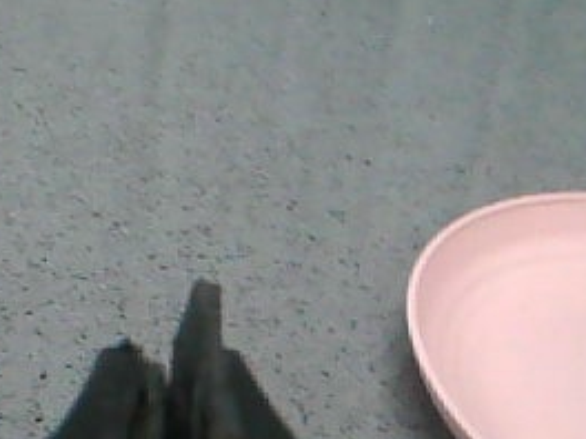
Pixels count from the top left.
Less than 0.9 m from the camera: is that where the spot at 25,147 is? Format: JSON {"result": true}
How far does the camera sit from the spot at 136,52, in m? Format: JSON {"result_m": 0.574}
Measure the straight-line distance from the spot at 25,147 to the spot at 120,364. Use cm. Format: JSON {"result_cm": 37.4}
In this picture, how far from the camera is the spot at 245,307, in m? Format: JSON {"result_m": 0.400}
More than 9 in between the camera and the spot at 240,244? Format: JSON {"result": true}
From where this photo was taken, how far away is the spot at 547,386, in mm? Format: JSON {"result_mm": 380}
